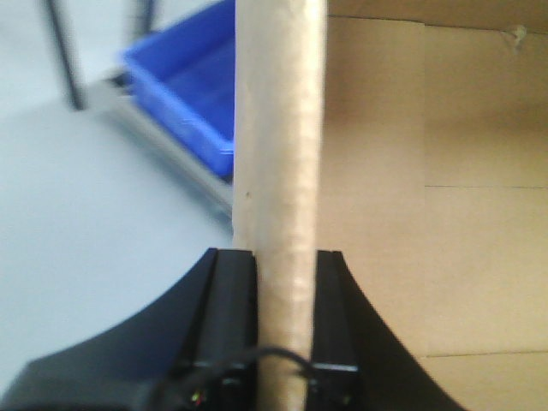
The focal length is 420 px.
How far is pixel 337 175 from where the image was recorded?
31.4 centimetres

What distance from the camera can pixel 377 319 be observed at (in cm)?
8.5

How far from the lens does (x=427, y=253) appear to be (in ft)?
1.029

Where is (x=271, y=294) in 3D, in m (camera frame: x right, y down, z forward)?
(0.002, 0.023, 0.091)

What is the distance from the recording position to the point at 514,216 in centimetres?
33.1

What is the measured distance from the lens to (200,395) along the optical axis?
6.9 centimetres

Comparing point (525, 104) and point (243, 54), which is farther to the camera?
point (525, 104)

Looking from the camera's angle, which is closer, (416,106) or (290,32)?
(290,32)

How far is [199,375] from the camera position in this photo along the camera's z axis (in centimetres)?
7.1

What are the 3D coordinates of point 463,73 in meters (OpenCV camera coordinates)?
(0.159, -0.091, 0.338)

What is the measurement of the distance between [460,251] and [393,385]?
0.928ft

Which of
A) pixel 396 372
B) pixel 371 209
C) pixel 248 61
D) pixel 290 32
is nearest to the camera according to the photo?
pixel 396 372

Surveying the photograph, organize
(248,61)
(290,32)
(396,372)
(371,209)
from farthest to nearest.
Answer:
(371,209), (248,61), (290,32), (396,372)

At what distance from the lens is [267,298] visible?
91mm

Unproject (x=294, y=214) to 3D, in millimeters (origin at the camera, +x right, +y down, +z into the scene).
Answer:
(7, 6, 91)

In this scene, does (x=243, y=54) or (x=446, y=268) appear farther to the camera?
(x=446, y=268)

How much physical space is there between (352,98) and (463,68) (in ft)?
0.329

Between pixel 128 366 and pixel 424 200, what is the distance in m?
0.289

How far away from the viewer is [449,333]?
12.47 inches

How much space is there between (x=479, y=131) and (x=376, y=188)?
0.098 metres

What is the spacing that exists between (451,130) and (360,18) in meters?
0.112

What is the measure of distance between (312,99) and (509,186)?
30.3 centimetres

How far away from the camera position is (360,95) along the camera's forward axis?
0.317 metres
